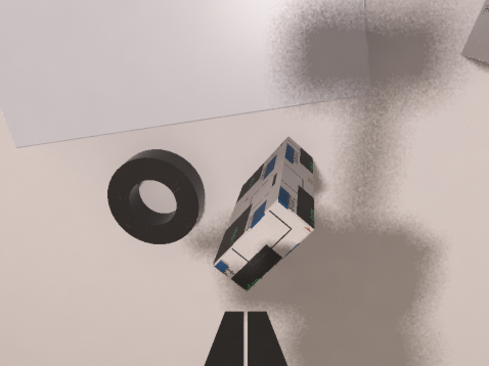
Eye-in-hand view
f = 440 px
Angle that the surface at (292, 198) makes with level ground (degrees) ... 90 deg
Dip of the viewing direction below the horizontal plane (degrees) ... 68 deg
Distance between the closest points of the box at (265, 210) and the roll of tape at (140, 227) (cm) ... 3 centimetres
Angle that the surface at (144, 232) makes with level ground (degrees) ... 0 deg
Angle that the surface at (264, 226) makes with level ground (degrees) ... 0 deg
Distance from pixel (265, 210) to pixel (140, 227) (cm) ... 14 centimetres
